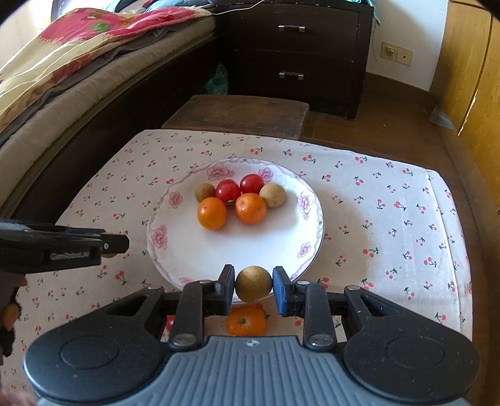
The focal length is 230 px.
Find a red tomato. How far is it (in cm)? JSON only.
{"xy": [252, 182], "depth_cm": 27.1}
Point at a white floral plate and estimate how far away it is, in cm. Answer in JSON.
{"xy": [186, 253], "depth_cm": 24.3}
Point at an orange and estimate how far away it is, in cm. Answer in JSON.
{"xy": [250, 206], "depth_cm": 24.6}
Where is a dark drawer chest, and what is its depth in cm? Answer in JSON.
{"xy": [304, 50], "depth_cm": 67.2}
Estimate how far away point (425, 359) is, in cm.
3.9
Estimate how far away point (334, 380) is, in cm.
4.1
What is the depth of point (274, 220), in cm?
26.3
